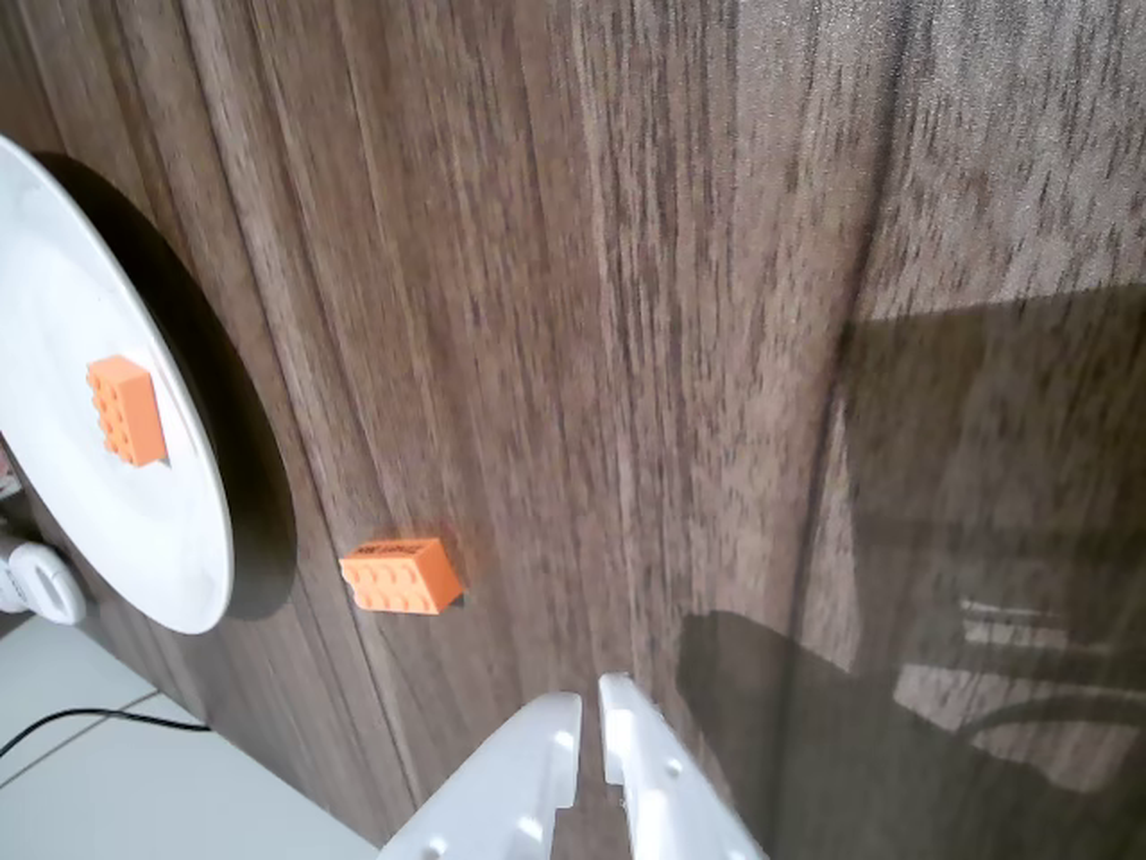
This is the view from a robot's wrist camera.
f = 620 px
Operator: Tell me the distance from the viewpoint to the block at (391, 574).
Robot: Roughly 16.7 cm.
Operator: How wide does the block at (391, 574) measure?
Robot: Roughly 1.9 cm.
